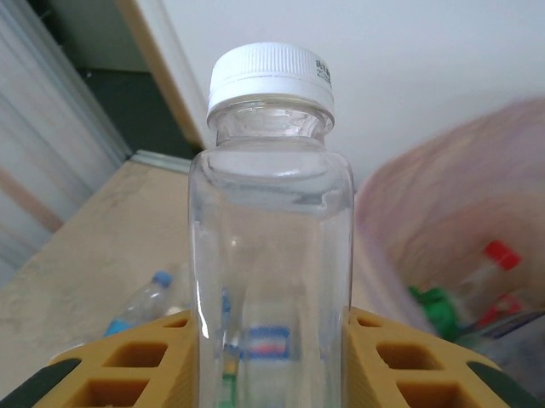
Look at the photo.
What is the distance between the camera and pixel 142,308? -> It's 53.1 cm away.
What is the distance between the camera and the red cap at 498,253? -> It's 36.3 cm away.
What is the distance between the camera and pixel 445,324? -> It's 33.4 cm away.
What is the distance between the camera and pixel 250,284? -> It's 7.7 cm away.
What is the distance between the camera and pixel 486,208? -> It's 34.5 cm away.
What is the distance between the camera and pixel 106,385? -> It's 5.9 cm away.
